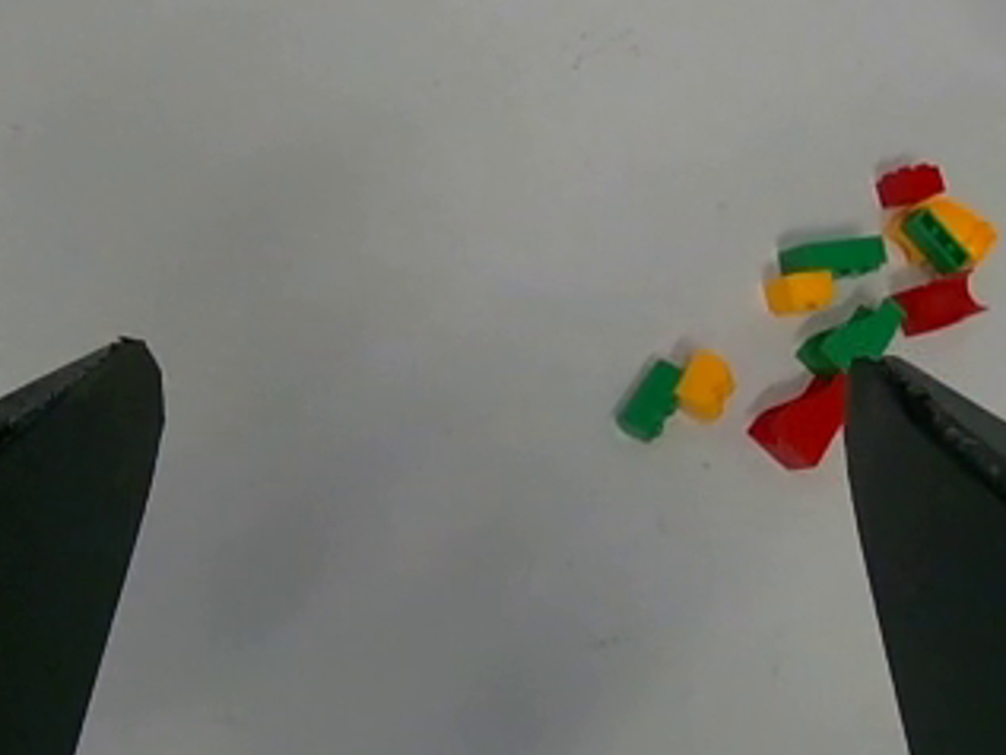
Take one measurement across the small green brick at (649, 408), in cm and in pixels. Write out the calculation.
True span ≈ 2.5 cm
Endpoints: (630, 436), (677, 369)
Span in the image = √((677 − 630)² + (436 − 369)²) = 82 px
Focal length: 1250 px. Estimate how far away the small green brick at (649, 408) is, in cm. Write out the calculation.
Distance from the camera = focal length × true span ÷ span in the image = 1250 × 2.5 ÷ 82 = 38.1 cm
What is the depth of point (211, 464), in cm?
32.8
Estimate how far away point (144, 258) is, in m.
0.334
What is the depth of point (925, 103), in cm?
45.3
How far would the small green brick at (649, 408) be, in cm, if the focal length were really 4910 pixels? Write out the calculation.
Distance from the camera = focal length × true span ÷ span in the image = 4910 × 2.5 ÷ 82 = 149.7 cm
